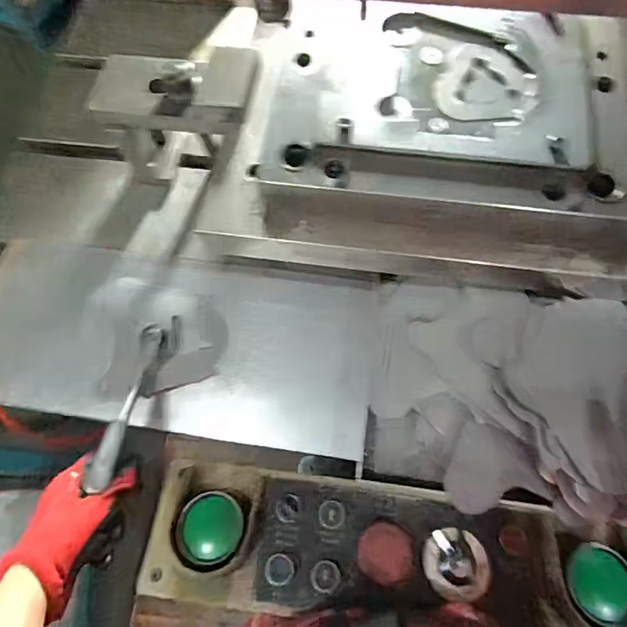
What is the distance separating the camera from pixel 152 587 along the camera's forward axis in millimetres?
584

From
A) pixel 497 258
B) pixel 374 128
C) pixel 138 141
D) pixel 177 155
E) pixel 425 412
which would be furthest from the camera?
pixel 177 155

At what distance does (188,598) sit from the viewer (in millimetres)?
592

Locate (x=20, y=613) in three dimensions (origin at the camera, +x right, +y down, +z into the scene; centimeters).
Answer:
(-22.0, 22.2, 39.7)

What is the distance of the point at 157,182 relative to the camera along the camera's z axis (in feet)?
2.055

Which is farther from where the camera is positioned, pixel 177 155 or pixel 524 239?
pixel 177 155

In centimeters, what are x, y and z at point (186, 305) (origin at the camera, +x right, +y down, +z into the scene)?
(-14.9, -1.1, 57.9)

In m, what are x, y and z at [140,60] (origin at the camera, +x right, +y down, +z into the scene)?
(-0.199, -0.290, 0.531)

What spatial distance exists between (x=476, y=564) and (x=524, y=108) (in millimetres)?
475

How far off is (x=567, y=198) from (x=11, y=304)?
616 mm

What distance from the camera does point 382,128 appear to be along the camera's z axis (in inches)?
16.36

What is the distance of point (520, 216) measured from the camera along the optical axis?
43.7 cm

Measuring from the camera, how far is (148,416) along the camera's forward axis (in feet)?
1.858

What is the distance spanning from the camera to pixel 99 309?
0.580 meters

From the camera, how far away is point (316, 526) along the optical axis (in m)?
0.583

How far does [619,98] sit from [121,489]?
0.573 meters

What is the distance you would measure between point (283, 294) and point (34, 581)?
33.4 centimetres

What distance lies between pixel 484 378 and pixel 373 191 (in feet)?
0.683

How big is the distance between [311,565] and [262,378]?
0.209m

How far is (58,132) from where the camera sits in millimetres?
752

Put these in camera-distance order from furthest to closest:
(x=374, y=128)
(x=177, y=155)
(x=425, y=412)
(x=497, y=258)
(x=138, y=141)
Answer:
1. (x=177, y=155)
2. (x=138, y=141)
3. (x=425, y=412)
4. (x=497, y=258)
5. (x=374, y=128)

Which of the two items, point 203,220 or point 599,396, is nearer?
point 599,396

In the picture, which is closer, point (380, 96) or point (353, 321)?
point (380, 96)
